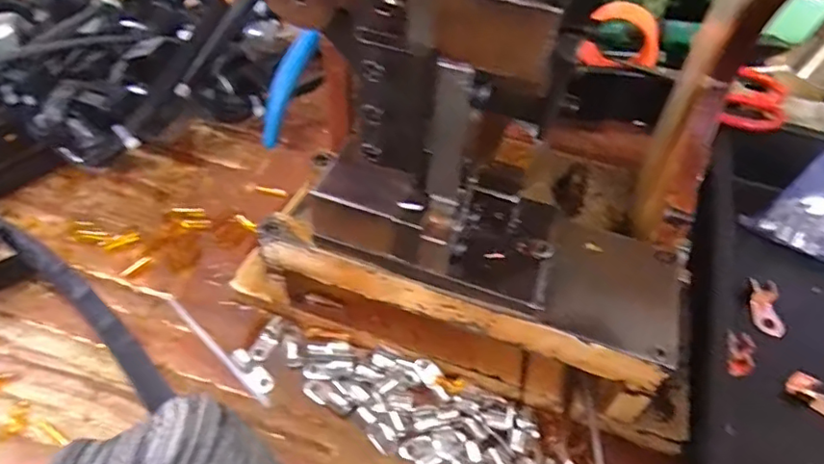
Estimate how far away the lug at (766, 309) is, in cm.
40.9
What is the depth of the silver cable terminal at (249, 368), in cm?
35.7
